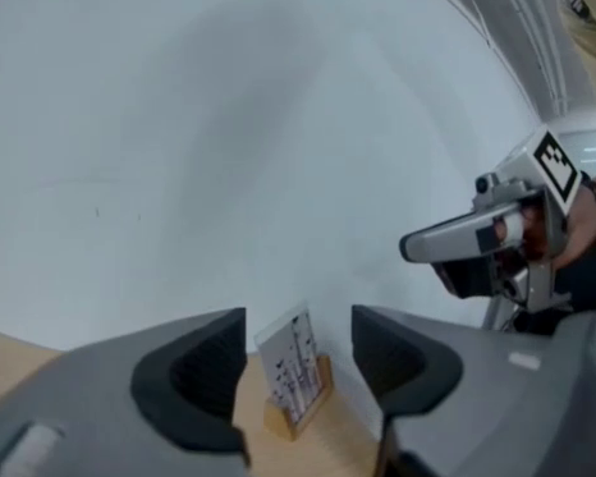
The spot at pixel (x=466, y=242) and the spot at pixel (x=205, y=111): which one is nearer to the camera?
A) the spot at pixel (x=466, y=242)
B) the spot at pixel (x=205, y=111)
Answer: A) the spot at pixel (x=466, y=242)
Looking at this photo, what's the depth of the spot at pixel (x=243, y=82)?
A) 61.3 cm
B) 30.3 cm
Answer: B) 30.3 cm
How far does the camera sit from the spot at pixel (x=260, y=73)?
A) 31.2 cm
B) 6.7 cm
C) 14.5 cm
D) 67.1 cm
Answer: A) 31.2 cm
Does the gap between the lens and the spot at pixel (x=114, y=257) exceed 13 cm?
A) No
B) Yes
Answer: B) Yes
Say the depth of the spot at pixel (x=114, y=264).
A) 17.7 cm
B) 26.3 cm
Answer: B) 26.3 cm
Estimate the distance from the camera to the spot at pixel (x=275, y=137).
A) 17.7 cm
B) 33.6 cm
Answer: B) 33.6 cm
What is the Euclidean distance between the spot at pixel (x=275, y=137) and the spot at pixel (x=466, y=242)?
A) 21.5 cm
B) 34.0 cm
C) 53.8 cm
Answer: B) 34.0 cm
